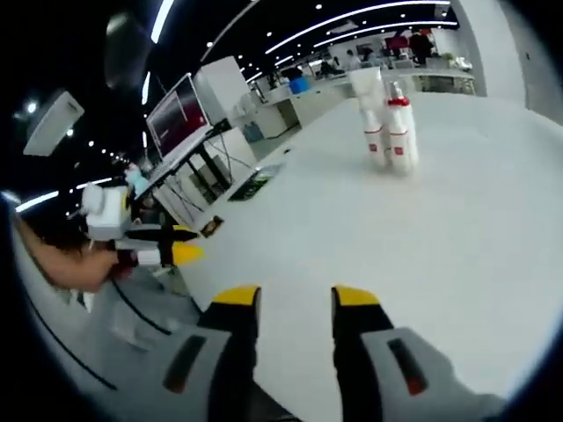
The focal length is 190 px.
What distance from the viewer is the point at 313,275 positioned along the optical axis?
217 mm

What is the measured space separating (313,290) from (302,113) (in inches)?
119.57

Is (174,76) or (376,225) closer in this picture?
(376,225)

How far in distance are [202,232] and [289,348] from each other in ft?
1.149

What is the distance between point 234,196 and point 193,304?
12.18 inches

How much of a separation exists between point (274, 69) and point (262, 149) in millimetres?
3144

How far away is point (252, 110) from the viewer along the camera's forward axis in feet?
11.858

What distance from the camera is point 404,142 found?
24.0cm

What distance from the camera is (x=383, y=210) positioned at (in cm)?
24.7

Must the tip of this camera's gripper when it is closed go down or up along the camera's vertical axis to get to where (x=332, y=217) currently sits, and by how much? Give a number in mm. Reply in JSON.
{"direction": "up", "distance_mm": 37}

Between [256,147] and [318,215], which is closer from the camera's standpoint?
[318,215]

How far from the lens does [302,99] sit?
2570mm

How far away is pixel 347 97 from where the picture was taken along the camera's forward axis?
97.74 inches

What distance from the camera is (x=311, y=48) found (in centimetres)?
389.6

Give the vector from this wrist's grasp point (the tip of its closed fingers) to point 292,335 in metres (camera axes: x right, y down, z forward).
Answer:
(-0.014, 0.087, 0.038)

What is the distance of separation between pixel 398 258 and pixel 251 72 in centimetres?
573.0

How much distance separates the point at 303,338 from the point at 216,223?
0.335 metres

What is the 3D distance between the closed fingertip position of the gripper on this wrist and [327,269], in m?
0.096

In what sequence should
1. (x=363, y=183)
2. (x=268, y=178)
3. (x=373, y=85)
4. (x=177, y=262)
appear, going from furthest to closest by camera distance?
(x=268, y=178), (x=363, y=183), (x=373, y=85), (x=177, y=262)

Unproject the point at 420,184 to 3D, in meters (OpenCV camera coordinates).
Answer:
(0.206, -0.035, 0.249)

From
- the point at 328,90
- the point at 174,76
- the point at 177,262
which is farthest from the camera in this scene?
the point at 174,76

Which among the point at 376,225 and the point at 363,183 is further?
the point at 363,183

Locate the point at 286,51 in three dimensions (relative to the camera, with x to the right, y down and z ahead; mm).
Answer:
(-258, -4676, 4121)

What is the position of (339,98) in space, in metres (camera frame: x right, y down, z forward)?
(0.674, -1.598, 2.367)

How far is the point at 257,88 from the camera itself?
430.4 cm

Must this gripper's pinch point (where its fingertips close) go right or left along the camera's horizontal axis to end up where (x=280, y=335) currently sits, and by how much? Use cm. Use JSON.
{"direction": "left", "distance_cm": 2.8}

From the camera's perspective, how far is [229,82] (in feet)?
11.776
